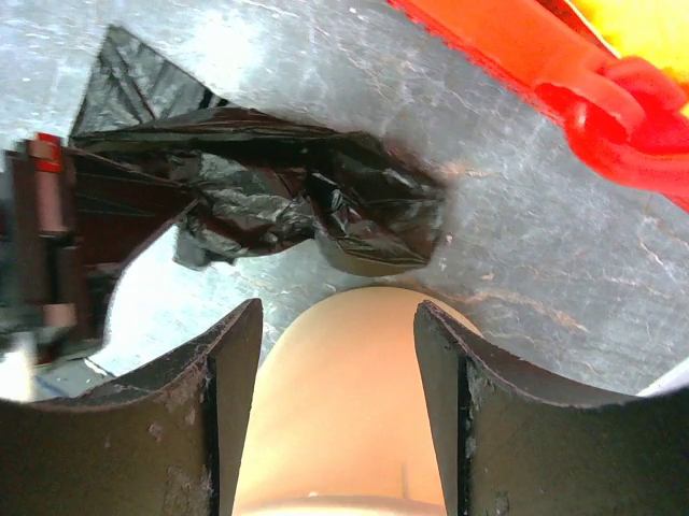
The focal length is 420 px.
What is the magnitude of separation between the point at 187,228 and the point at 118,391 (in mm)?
228

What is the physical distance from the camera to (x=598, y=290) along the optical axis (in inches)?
13.78

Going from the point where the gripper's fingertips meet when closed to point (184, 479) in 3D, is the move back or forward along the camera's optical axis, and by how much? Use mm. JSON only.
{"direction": "back", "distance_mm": 72}

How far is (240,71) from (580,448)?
33.1cm

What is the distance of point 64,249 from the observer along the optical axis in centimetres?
18.5

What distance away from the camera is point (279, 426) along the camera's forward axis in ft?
0.69

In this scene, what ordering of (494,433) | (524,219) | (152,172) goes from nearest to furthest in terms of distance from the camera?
1. (494,433)
2. (152,172)
3. (524,219)

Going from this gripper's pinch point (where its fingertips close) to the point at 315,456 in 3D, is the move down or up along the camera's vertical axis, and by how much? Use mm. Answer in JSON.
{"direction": "down", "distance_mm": 65}

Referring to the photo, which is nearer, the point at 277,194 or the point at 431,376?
the point at 431,376

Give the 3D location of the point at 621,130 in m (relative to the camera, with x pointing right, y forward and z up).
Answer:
(0.054, 0.081, 0.025)

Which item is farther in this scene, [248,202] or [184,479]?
[248,202]

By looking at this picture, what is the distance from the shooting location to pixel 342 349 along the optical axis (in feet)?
0.86

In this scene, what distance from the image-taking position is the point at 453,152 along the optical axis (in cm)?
32.2

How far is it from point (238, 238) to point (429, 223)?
0.15 m

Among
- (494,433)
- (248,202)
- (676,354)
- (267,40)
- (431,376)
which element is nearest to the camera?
(494,433)

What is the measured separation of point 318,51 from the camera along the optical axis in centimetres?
30.6

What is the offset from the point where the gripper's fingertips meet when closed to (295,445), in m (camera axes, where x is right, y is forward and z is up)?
(-0.019, 0.039, -0.066)

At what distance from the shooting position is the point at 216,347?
0.10 meters

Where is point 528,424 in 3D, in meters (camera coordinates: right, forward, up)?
(0.027, 0.061, -0.024)

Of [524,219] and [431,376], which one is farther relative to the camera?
[524,219]

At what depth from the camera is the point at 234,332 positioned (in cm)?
11.2

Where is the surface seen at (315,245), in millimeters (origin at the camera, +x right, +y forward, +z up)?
(-23, 361, 12)

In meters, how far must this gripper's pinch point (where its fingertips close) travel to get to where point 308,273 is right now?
0.22

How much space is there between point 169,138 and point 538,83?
0.723 ft

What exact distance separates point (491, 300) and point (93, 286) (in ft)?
0.97

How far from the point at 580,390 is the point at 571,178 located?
295 millimetres

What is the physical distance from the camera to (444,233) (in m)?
0.35
